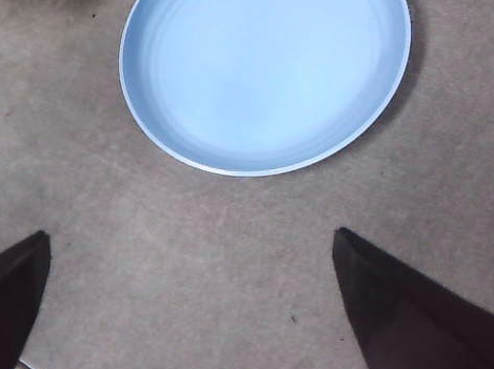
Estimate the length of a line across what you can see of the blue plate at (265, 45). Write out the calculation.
Actual size ≈ 19.8 cm
Edge pixels: (121, 47), (409, 47)
Size in the image = 409 − 121 = 288 px
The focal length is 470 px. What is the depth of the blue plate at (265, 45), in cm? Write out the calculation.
Distance = focal length × actual size ÷ size in the image = 470 × 19.8 ÷ 288 = 32.3 cm
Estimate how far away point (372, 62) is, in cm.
31.7
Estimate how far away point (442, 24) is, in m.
0.322
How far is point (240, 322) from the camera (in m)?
0.291
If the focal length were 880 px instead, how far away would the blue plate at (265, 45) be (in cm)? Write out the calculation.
Distance = focal length × actual size ÷ size in the image = 880 × 19.8 ÷ 288 = 60.5 cm
